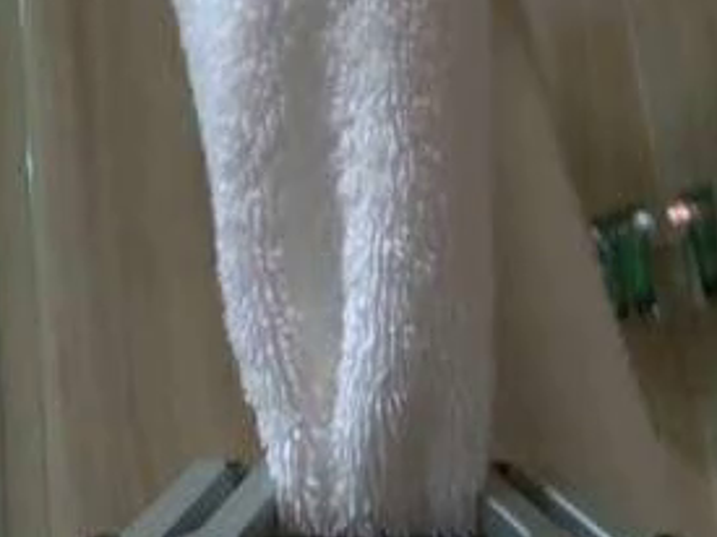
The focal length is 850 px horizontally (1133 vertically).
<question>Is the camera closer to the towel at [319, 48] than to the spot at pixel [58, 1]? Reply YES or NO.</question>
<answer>YES.</answer>
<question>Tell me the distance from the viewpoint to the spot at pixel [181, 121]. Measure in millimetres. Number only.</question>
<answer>911</answer>
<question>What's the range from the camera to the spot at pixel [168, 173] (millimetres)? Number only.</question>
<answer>902</answer>
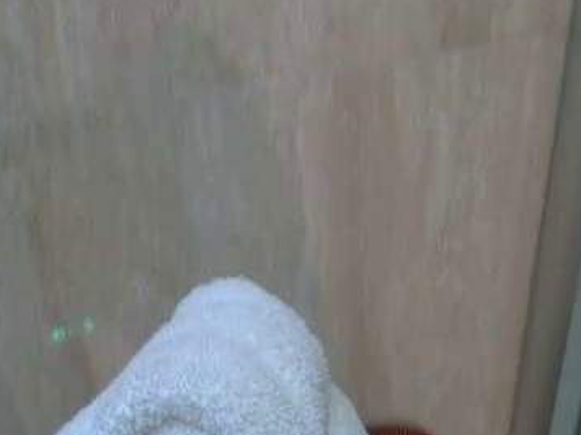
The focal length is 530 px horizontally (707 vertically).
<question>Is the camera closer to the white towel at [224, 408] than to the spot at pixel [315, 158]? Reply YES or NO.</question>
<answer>YES.</answer>
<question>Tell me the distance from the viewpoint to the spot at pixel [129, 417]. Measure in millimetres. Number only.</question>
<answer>147</answer>
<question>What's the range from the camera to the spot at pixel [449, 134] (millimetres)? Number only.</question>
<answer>361</answer>
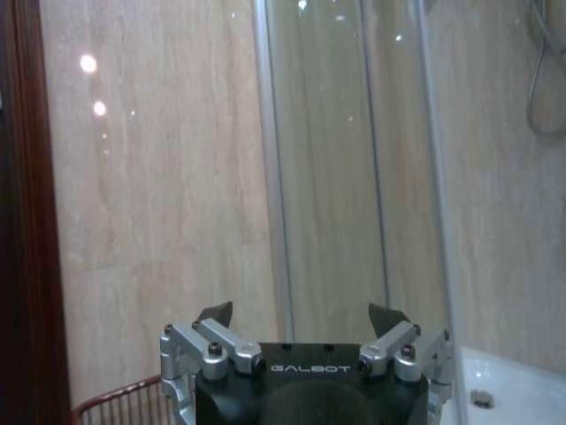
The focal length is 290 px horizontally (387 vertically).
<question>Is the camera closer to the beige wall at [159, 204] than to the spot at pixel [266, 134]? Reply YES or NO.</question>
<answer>YES.</answer>
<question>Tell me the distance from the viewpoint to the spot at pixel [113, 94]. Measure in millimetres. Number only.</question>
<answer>660</answer>
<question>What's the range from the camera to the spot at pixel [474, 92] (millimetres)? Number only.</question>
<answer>1115</answer>
